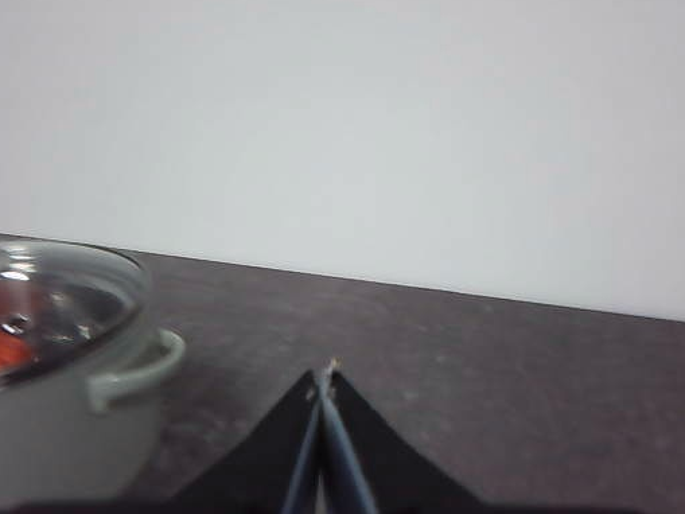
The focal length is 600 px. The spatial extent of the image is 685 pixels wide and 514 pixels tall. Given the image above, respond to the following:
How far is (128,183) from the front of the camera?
91.3 cm

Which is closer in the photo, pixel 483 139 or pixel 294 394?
pixel 294 394

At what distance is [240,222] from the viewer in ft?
2.91

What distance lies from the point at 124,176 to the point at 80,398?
0.63 m

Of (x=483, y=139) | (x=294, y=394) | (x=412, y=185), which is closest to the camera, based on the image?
(x=294, y=394)

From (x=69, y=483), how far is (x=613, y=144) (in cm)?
64.6

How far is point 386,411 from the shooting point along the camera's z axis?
0.54m

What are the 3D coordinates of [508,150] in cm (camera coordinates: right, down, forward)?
(20.0, -13.0, 74.7)

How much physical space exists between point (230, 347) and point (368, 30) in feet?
1.35

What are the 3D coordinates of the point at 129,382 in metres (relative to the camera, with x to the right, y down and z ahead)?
(-0.126, 0.074, 0.354)

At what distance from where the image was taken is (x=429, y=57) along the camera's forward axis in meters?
0.73

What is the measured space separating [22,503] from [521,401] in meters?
0.42

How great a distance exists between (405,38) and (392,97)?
0.232ft

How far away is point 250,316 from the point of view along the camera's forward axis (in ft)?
2.39

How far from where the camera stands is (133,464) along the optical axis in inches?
15.72

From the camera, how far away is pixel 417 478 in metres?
0.09

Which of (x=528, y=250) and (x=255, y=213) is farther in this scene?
(x=255, y=213)

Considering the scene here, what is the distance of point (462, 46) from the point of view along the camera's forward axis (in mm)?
719

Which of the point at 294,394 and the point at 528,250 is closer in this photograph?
the point at 294,394

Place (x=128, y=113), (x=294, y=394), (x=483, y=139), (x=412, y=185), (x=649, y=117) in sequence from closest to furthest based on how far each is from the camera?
(x=294, y=394) → (x=649, y=117) → (x=483, y=139) → (x=412, y=185) → (x=128, y=113)

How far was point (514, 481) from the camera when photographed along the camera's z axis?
1.512ft

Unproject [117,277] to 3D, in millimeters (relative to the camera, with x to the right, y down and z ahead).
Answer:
(-176, 16, 470)

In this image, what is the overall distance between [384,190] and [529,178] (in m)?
0.18
